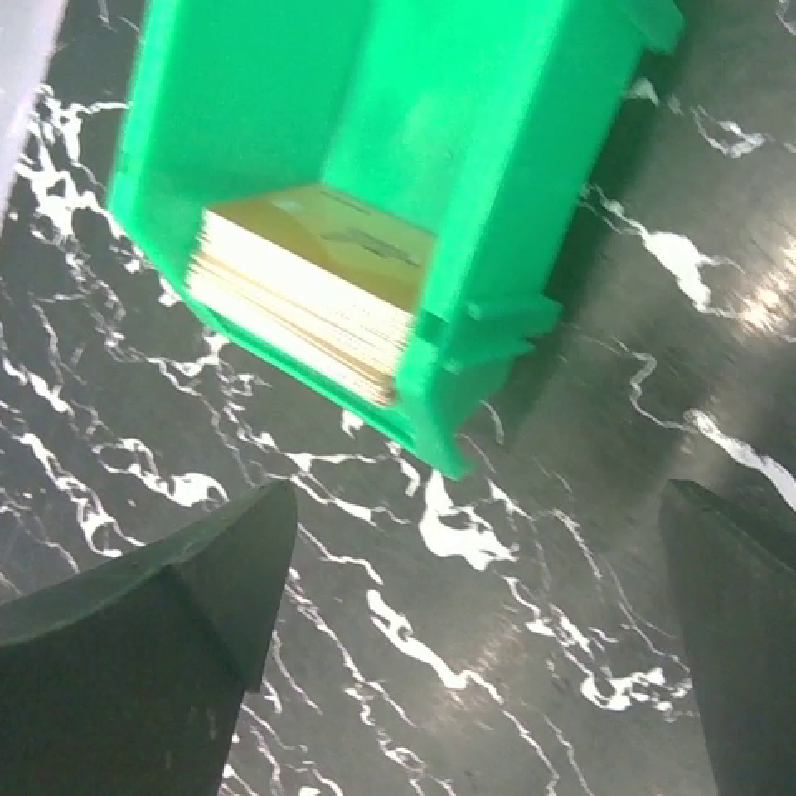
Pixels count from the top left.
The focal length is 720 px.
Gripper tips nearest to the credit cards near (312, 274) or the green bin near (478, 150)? the green bin
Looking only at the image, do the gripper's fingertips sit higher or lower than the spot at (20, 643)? higher
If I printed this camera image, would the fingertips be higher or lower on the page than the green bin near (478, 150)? lower
